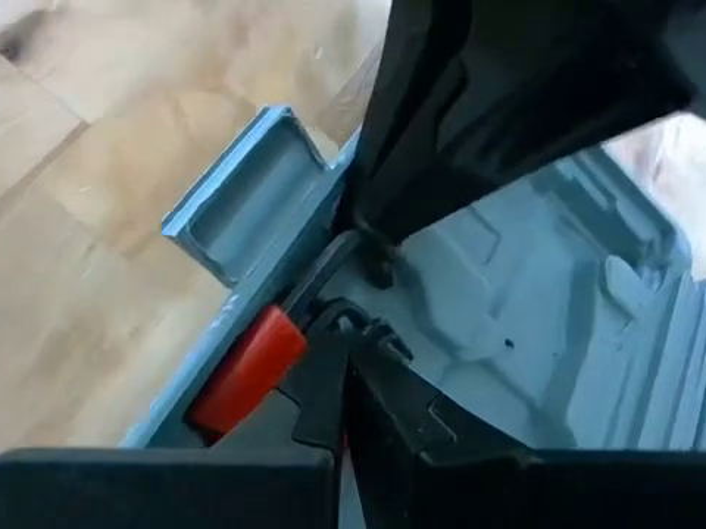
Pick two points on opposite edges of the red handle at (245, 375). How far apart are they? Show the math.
Actual size ≈ 3.0 cm
Opposite edges: (200, 430), (292, 321)
Apparent size = √((292 - 200)² + (430 - 321)²) = 143 px
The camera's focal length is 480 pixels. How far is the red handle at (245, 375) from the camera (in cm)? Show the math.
Distance from the camera = focal length · actual size / apparent size = 480 · 3.0 / 143 = 10.1 cm
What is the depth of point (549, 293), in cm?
15.6
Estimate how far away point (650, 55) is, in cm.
7.2
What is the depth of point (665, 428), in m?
0.152
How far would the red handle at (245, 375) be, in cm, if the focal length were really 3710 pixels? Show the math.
Distance from the camera = focal length · actual size / apparent size = 3710 · 3.0 / 143 = 77.8 cm
